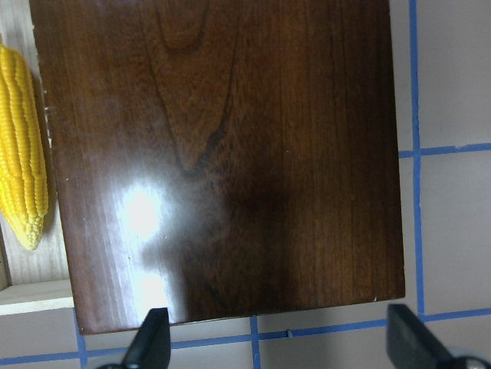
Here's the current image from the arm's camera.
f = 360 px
The corn: how far in front of the fingers, along the direction the hand points, in cm? Number only.
Answer:
20.9
teleop check: sideways distance from claw to the corn, in cm? Number only. Count right as positive.
Answer:
-24.4
